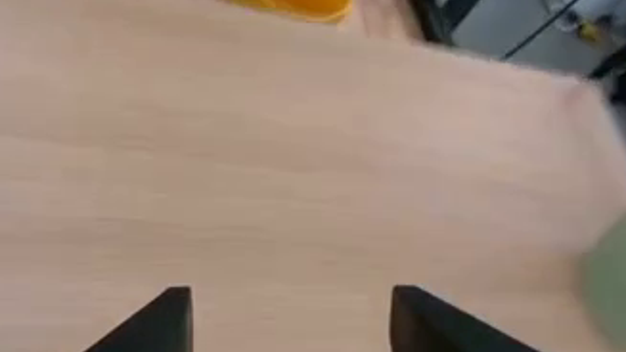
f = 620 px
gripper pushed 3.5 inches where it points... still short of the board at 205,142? yes
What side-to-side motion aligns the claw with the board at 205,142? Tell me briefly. Best guess: 1 inch to the left.
